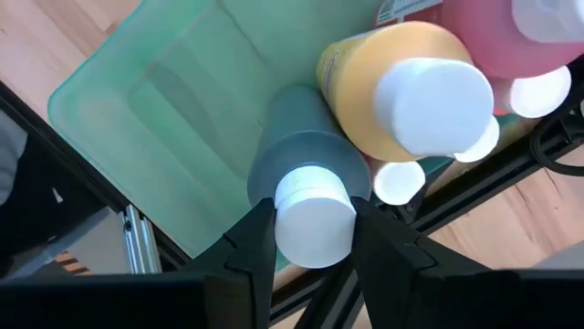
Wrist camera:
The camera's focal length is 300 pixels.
the yellow bottle breadth:
47 millimetres
